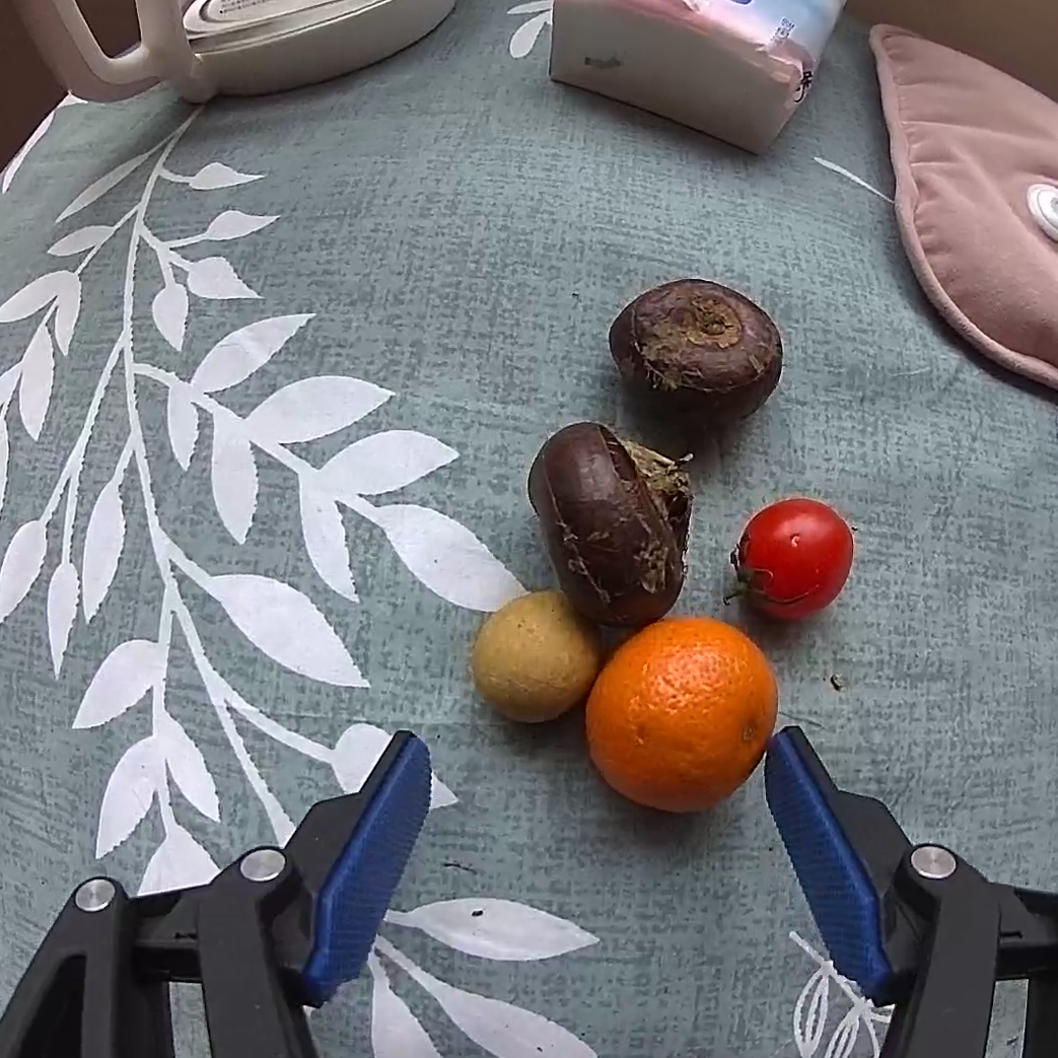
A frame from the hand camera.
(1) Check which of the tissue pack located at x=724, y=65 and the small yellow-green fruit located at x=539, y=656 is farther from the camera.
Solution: The tissue pack
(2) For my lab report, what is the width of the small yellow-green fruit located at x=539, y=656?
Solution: 2.5 centimeters
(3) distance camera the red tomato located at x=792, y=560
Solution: 13.0 centimeters
